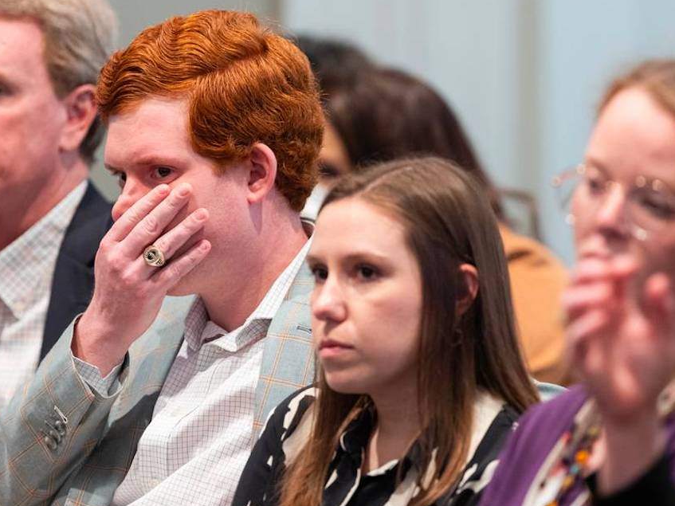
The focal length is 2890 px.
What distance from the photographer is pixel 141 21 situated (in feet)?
28.4

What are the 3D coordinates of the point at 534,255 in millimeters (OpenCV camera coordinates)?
(508, 6, 7452)

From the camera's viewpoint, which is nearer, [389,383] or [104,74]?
[389,383]

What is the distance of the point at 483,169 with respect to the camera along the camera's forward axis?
8254 mm

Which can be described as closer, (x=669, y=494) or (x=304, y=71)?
(x=669, y=494)

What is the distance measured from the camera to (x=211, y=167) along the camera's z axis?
4887 mm

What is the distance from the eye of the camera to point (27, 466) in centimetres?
505

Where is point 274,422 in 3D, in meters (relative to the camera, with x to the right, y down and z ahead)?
(-0.10, 0.26, 4.41)

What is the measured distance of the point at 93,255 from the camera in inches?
240

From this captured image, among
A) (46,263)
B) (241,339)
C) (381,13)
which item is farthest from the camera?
(381,13)

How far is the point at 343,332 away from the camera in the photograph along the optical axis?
12.9 feet

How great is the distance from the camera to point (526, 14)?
9361mm

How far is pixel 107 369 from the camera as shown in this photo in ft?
16.7

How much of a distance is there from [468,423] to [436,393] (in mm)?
65

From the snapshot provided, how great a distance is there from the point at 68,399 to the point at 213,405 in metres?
0.31

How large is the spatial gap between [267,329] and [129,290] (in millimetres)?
244

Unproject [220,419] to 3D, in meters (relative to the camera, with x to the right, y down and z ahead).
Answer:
(-0.19, 0.28, 4.79)

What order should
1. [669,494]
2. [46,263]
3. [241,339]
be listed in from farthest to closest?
[46,263] → [241,339] → [669,494]

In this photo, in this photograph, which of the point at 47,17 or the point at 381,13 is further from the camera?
the point at 381,13

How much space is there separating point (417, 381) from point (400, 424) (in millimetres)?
73

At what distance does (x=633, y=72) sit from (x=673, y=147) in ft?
0.90

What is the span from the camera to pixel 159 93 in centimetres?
493

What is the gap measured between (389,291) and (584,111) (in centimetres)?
524
